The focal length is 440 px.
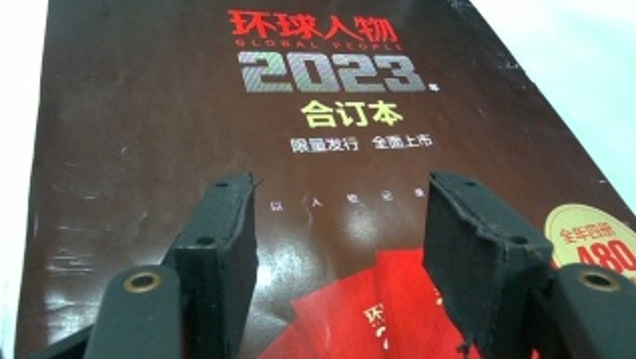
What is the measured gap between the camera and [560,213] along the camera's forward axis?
0.17 meters

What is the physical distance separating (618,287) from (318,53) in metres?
0.15

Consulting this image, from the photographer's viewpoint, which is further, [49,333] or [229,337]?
[49,333]

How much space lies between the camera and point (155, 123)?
14.1 cm

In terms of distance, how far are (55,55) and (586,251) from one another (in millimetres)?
199

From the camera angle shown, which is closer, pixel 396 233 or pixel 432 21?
pixel 396 233

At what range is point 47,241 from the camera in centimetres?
10.9

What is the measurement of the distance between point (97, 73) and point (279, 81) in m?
0.07

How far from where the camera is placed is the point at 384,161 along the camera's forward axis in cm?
15.8

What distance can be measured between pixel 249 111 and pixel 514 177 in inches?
4.12

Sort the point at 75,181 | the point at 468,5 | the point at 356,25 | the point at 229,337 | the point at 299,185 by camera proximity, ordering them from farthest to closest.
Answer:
the point at 468,5 → the point at 356,25 → the point at 299,185 → the point at 75,181 → the point at 229,337

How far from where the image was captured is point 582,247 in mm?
157

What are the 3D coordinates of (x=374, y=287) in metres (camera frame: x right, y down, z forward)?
(0.016, 0.031, 0.127)

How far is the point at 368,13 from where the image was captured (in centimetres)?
21.5

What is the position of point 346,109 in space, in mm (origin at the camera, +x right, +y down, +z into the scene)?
(11, -27, 169)

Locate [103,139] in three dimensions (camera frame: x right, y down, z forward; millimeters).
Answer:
(-66, -12, 132)

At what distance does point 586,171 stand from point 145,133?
175 millimetres

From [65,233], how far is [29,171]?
0.96 inches

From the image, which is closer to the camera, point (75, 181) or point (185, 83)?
point (75, 181)

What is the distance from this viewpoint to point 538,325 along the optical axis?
2.76 inches

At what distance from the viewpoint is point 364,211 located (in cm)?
14.2

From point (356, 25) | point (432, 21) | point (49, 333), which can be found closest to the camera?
point (49, 333)

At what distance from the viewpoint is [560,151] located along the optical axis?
18.8 centimetres
